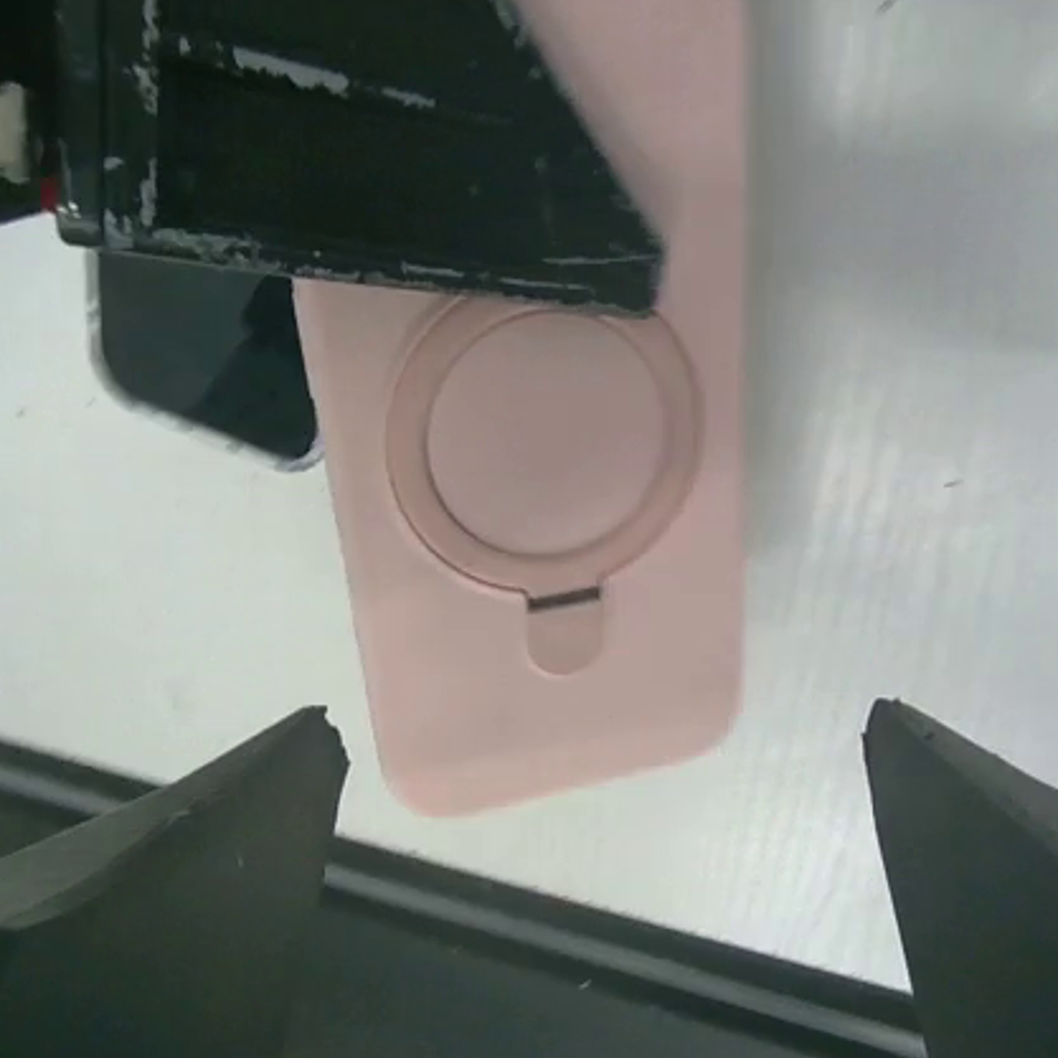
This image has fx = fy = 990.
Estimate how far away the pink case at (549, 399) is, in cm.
17.6
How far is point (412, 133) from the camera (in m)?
0.133
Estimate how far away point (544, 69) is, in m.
0.140
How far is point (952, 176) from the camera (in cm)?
19.9
